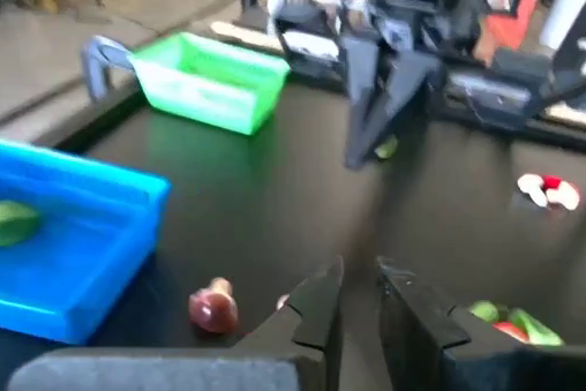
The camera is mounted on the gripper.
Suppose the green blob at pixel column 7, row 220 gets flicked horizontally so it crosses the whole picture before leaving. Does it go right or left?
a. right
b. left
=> a
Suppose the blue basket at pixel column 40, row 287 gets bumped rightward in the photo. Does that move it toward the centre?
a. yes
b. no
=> a
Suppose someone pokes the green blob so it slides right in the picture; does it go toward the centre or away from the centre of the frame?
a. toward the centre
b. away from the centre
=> a
